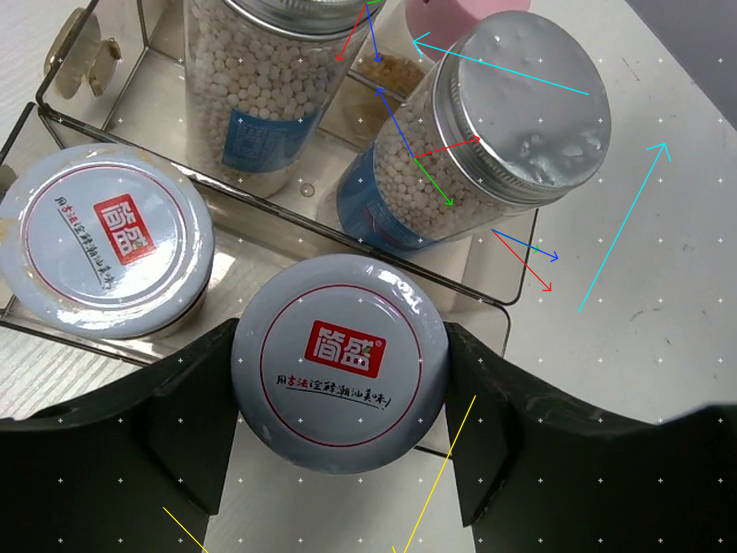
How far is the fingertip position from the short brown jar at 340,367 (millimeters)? 31
